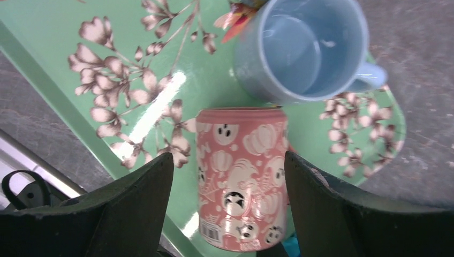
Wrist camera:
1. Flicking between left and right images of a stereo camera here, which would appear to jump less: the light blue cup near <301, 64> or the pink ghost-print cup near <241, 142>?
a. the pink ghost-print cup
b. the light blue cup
b
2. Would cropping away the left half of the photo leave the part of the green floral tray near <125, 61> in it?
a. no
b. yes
a
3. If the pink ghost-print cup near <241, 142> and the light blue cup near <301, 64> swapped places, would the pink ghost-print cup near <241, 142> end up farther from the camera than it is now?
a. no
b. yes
b
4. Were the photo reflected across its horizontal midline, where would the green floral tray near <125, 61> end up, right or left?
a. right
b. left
b
